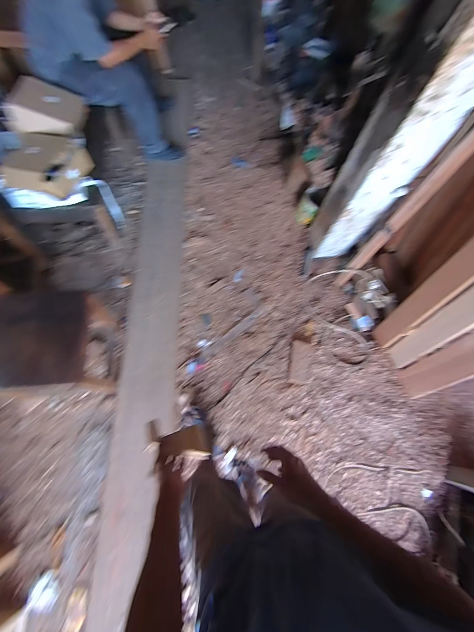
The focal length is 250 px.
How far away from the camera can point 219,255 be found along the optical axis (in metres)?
1.600

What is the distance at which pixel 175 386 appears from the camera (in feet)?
4.313

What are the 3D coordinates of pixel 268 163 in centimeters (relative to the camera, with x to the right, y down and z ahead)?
(24.3, -117.3, 190.5)

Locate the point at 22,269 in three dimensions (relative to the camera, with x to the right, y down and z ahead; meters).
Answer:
(-1.090, -0.234, 1.259)

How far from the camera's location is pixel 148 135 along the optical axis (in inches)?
66.01

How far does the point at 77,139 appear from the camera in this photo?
124.0cm

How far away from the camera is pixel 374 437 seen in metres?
1.254

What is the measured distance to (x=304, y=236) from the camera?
66.85 inches

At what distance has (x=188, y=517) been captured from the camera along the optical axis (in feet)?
2.253

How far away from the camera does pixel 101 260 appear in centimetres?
168.2

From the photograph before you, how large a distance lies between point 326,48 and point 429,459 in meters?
2.659

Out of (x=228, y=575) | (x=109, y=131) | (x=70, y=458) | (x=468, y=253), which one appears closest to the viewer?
(x=228, y=575)

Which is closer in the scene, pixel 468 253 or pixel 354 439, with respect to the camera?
pixel 468 253

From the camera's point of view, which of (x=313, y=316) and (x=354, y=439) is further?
(x=313, y=316)

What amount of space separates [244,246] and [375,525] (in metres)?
1.610

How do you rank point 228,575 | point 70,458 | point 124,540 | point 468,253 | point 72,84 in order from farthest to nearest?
point 72,84, point 70,458, point 124,540, point 468,253, point 228,575

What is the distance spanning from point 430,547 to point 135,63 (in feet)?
9.604

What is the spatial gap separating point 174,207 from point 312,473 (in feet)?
5.815

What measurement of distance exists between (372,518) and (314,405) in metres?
0.538

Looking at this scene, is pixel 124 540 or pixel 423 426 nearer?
pixel 124 540

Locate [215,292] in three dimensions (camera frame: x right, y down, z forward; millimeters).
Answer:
(-133, -145, 1524)

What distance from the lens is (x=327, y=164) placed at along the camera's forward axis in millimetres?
1398

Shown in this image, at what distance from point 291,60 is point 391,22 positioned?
92.7 cm
